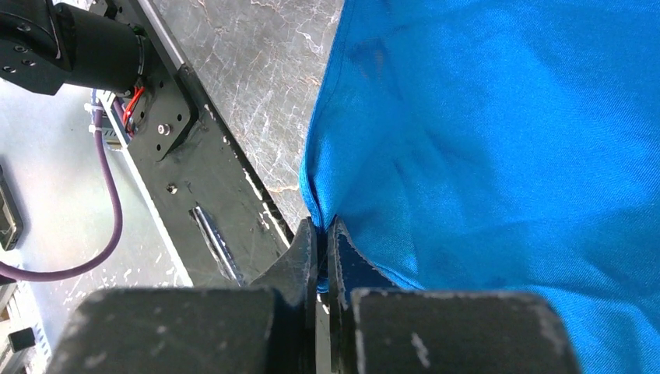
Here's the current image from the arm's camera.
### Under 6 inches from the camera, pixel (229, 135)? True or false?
False

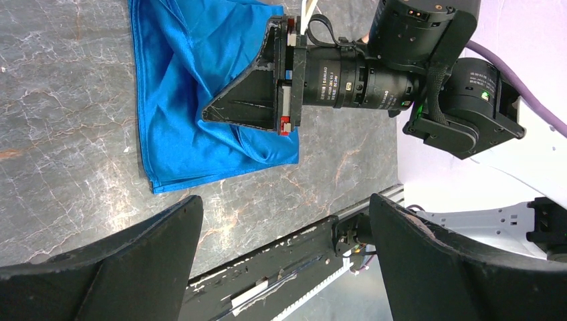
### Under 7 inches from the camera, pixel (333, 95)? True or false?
False

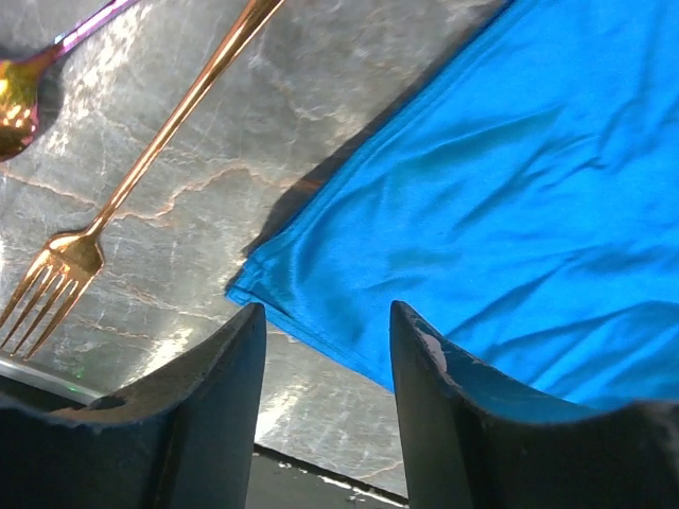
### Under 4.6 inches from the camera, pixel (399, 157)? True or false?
False

